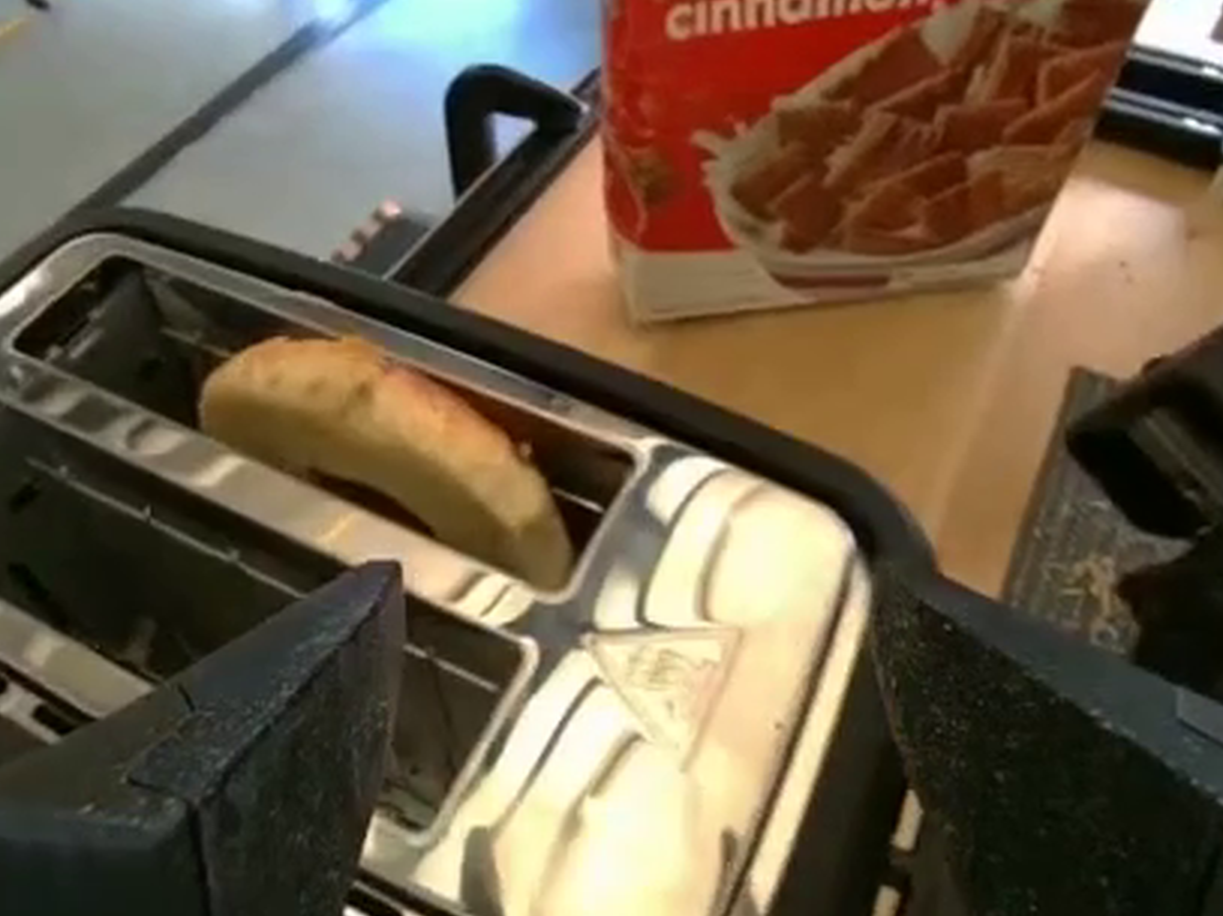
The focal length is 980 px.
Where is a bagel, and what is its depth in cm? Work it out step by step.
Location: (386, 439)
Edge pixels: (377, 495), (430, 380)
Apparent size = sqrt((430 - 377)**2 + (495 - 380)**2) = 127 px
True size ~ 2.5 cm
Distance = focal length * true size / apparent size = 980 * 2.5 / 127 = 19.3 cm
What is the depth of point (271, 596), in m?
0.186
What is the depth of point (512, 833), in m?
0.150
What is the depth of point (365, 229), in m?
1.800
